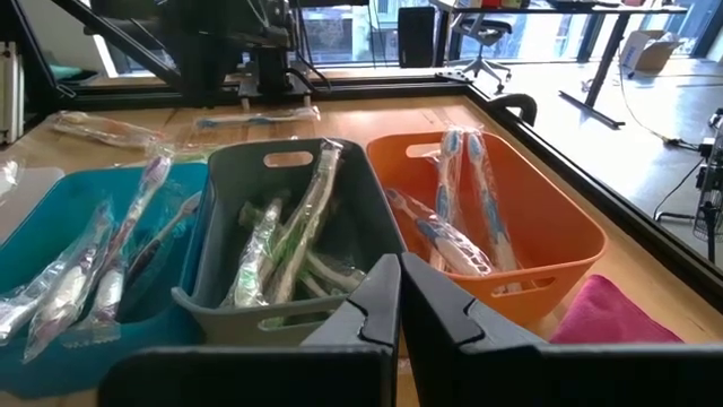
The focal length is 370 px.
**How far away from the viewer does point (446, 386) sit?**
About 6.4 centimeters from the camera.

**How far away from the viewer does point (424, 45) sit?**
About 310.2 centimeters from the camera.

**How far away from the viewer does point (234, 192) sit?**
About 36.4 centimeters from the camera.

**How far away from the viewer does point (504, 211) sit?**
About 35.4 centimeters from the camera.

